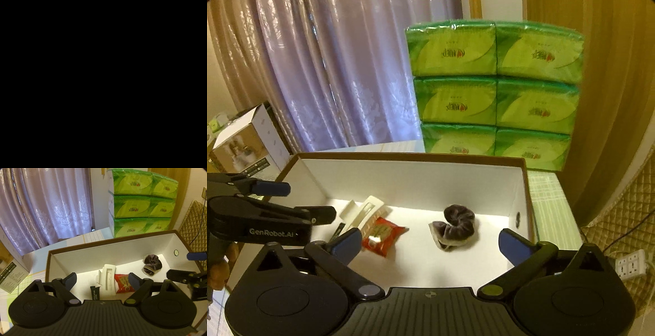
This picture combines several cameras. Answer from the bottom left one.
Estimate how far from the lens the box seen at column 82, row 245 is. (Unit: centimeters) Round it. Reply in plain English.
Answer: Measured from the camera, the box seen at column 82, row 245 is 19 centimeters away.
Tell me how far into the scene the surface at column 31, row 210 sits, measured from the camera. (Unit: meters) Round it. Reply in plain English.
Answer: Looking through the camera, the surface at column 31, row 210 is about 0.77 meters away.
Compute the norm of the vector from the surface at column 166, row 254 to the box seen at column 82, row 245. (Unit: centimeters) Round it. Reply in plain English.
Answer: A straight line from the surface at column 166, row 254 to the box seen at column 82, row 245 would be 28 centimeters long.
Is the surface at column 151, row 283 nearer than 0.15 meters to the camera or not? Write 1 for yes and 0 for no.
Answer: 1
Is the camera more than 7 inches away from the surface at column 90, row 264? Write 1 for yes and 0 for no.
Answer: 1
